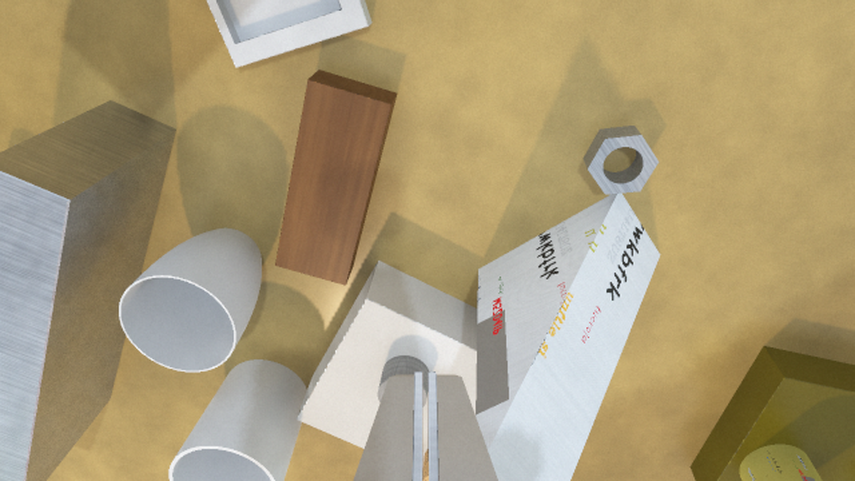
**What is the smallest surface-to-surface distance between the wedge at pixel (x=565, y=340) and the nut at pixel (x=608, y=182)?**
0.006m

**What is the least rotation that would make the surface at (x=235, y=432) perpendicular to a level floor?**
2 deg

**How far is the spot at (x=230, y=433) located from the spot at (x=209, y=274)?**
0.111m

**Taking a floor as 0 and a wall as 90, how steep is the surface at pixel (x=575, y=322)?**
58 deg

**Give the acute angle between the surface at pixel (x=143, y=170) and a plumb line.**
0 deg

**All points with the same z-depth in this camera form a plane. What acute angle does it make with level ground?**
29 deg

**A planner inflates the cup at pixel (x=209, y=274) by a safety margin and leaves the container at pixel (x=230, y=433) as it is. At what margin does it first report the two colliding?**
0.052m

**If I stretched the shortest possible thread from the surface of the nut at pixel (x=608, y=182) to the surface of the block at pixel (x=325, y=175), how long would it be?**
0.110m

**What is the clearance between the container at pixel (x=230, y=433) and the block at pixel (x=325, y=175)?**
0.096m

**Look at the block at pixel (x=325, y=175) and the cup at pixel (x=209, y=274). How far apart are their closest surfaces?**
0.011m

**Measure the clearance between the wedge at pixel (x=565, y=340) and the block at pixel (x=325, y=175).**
0.077m

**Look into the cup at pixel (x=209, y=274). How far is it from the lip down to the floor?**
0.072m

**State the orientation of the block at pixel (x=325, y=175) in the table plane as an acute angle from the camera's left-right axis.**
74 deg

